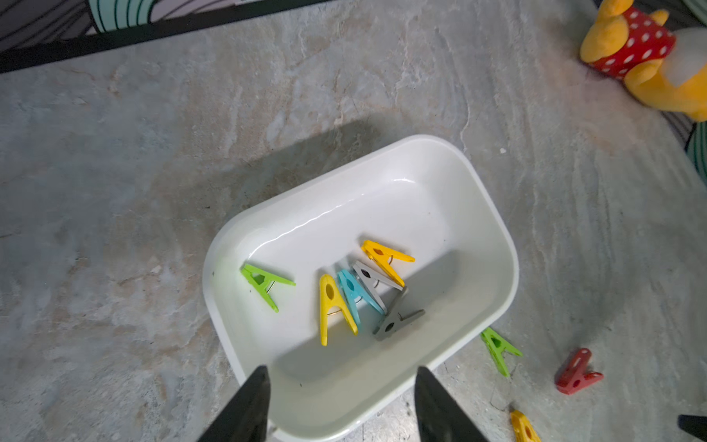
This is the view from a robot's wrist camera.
[request] Which one is farther, camera-wise: pixel (374, 35) or pixel (141, 373)?
[reply] Pixel (374, 35)
[request] Which of pixel (394, 232) and pixel (484, 85) is at the front, depth-wise?
[reply] Pixel (394, 232)
[request] Estimate the camera's range to the white box at (377, 205).
[reply] 0.287 m
[request] how far between the white box at (377, 205) and pixel (101, 7)
[reply] 0.339 m
[request] Not the pixel distance, the real one: how far is pixel (374, 35) from pixel (394, 232)?
[reply] 0.240 m
[request] Estimate, in the real 3D scene, the distance from pixel (310, 431) to pixel (141, 373).
[reply] 0.151 m
[request] How far are pixel (484, 85) and pixel (476, 331) from each other?
[reply] 0.303 m
